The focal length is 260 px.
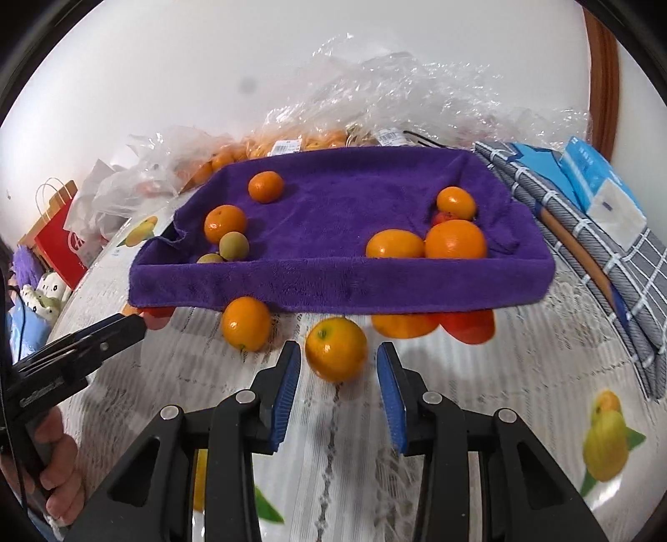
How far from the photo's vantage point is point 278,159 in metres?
0.294

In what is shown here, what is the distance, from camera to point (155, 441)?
47 mm

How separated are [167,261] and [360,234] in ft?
0.593

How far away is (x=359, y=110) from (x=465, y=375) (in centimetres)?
39.1

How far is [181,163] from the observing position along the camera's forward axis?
30.1cm

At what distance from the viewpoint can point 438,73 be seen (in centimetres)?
29.0

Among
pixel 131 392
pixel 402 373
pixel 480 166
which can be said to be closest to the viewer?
pixel 402 373

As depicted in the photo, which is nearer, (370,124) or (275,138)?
(370,124)

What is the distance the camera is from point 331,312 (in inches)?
6.42

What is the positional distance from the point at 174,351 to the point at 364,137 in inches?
13.53

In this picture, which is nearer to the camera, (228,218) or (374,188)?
(228,218)

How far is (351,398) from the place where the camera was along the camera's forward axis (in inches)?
5.01

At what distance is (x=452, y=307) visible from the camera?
14.9cm

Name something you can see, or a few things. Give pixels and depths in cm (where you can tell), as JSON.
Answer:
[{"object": "small red fruit", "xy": [442, 218]}, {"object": "loose orange", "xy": [336, 349], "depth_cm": 11.5}, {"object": "tablecloth", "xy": [521, 375], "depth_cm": 11.6}]

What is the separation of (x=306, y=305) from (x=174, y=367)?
0.107 m

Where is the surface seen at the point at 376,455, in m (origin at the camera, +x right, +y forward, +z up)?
(0.019, 0.104, -0.083)

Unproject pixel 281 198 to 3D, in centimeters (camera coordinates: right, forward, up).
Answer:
(-6.4, 27.2, 9.6)

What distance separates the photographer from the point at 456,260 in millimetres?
134
